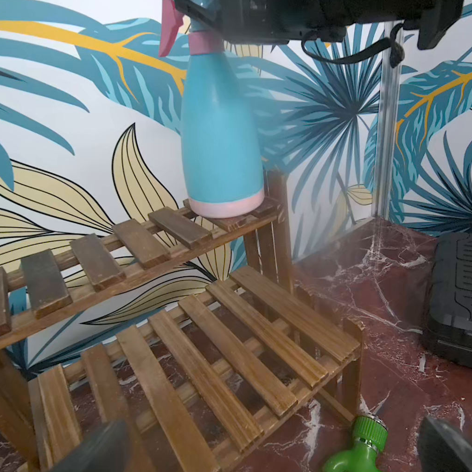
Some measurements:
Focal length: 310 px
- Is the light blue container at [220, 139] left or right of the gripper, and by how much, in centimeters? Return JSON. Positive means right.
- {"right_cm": -4.8}
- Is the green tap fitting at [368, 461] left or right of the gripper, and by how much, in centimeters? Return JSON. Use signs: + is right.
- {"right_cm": 10.9}
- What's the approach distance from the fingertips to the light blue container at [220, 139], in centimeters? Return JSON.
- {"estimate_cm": 23.6}
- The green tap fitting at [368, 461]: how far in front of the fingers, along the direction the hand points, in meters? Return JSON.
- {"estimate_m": 0.156}
